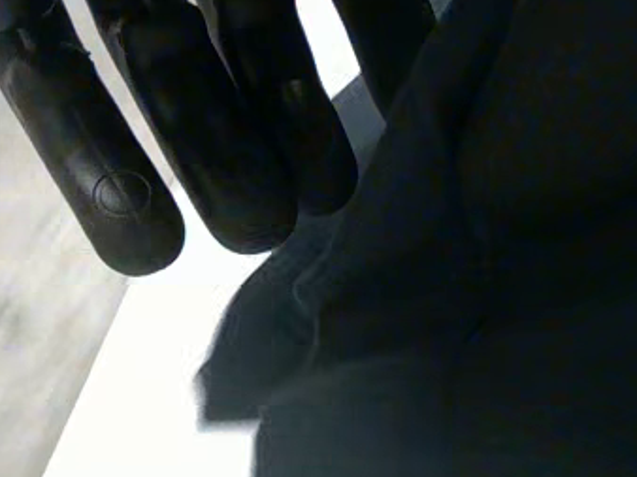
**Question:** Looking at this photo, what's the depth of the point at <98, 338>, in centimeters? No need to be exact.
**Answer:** 58 centimeters

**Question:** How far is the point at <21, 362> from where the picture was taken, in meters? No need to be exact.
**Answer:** 0.53 meters

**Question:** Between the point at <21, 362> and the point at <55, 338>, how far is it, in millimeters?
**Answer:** 32 millimeters

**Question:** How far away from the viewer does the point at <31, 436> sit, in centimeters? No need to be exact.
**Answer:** 51 centimeters

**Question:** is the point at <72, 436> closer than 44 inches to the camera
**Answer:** yes

